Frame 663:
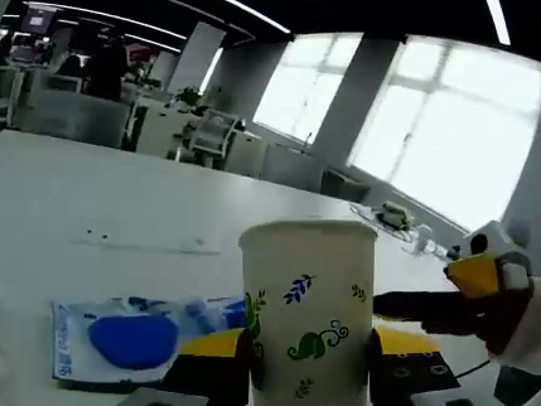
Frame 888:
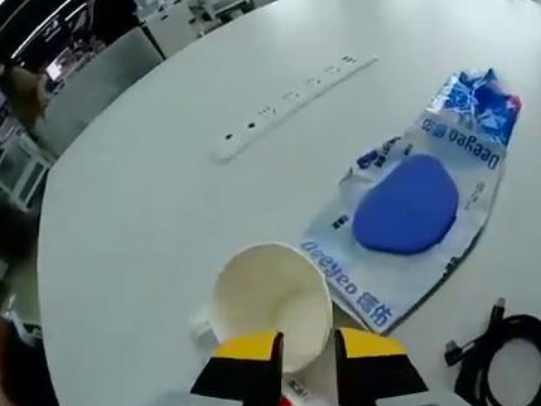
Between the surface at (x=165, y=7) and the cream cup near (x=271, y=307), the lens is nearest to the cream cup near (x=271, y=307).
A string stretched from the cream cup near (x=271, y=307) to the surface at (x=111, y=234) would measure 0.3 m.
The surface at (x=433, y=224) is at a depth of 0.2 m.
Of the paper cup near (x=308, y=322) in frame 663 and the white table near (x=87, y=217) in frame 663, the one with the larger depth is the white table.
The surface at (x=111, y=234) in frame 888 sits 0.3 m from the camera.
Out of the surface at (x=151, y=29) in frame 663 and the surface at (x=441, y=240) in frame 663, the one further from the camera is the surface at (x=151, y=29) in frame 663.
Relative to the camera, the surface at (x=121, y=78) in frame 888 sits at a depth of 0.7 m.
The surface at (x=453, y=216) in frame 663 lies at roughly 1.9 m from the camera.
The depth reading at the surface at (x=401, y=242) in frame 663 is 1.2 m.
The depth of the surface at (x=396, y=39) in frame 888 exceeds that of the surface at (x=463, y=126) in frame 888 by 0.2 m.
